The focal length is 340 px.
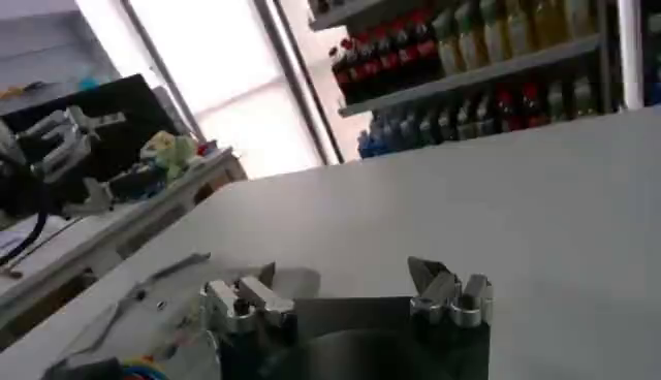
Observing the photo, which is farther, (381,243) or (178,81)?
(178,81)

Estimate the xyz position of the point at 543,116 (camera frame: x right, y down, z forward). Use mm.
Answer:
(677, -260, 1098)

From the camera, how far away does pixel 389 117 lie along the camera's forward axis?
1571mm

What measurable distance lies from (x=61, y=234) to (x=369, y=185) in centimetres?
121.5

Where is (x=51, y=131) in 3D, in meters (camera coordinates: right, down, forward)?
(-0.246, -0.056, 0.294)

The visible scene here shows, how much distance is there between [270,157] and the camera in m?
2.794

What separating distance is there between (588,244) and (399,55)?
112.4 centimetres

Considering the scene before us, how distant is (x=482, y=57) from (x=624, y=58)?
0.371 metres

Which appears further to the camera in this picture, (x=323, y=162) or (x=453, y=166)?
(x=323, y=162)

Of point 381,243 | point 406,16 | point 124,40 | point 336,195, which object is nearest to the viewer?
point 381,243

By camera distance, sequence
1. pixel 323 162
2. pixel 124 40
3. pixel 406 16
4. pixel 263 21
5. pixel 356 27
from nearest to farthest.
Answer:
pixel 406 16 < pixel 356 27 < pixel 263 21 < pixel 323 162 < pixel 124 40

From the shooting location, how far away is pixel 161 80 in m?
2.861

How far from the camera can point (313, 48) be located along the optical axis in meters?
2.087

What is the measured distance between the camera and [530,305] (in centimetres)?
23.6

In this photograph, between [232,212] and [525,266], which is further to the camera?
[232,212]

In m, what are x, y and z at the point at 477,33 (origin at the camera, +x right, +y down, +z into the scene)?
(0.459, -0.523, 1.090)

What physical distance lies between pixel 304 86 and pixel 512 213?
6.909 ft

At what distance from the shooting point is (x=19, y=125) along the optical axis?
1.179 meters

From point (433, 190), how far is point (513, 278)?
0.595ft

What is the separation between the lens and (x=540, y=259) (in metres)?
0.266

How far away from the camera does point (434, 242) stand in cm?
33.8

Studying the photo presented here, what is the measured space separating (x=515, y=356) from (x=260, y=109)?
2.564 metres

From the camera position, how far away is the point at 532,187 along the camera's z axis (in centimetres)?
34.8
